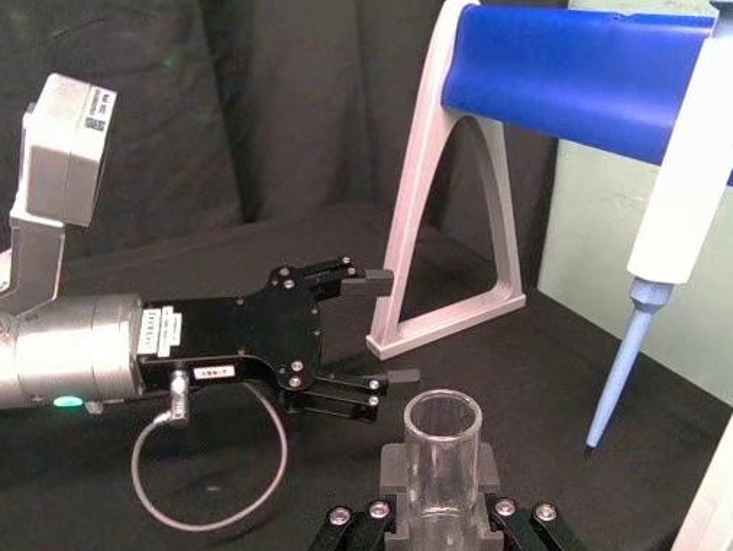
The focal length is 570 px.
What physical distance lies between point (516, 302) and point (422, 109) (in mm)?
228

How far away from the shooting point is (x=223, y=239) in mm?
733

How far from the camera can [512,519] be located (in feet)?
0.44

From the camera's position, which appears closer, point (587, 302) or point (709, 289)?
point (709, 289)

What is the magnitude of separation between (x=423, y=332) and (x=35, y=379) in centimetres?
31.2

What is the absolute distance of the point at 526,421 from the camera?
1.391 feet

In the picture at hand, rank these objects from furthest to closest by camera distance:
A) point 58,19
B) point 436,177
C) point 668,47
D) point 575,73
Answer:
1. point 436,177
2. point 58,19
3. point 575,73
4. point 668,47

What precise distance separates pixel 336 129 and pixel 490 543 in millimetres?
704

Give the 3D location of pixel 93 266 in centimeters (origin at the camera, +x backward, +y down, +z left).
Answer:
(-68.4, -1.1, 32.1)

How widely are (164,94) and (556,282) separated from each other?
2.311 feet

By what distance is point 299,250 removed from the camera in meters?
0.70

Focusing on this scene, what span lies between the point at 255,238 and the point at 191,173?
0.11 m

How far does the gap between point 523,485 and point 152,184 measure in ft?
1.81

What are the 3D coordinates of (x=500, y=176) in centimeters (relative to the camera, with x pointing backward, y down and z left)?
(-48.0, -8.4, -11.4)

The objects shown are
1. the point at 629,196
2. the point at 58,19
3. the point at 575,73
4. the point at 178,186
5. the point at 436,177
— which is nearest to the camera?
the point at 575,73

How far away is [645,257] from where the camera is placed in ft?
0.83

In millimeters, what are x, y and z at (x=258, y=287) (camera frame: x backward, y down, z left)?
(-627, 13, 116)

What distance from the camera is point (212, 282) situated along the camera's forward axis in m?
0.64

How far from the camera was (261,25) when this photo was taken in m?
0.69

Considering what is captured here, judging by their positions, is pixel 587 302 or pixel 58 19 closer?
pixel 58 19

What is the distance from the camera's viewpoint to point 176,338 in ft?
1.02

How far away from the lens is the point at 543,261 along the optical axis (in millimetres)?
1022

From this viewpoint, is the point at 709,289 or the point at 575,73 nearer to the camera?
the point at 575,73
